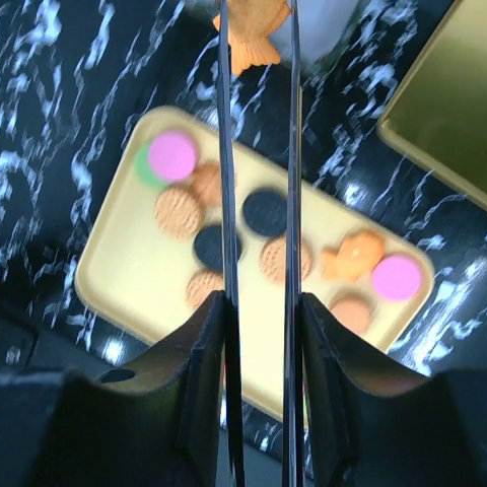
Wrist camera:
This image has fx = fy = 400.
Which direction, right or left, would a robot push the orange swirl cookie at x=179, y=210 to get it to the orange fish-shaped cookie at x=359, y=254?
a. left
b. right
b
Would the orange swirl cookie at x=179, y=210 turn out too wide for fingers spreading to 12 centimeters?
a. Yes
b. No
b
Quick one: the orange fish-shaped cookie at x=359, y=254 narrower than 2 centimeters?
a. Yes
b. No
b
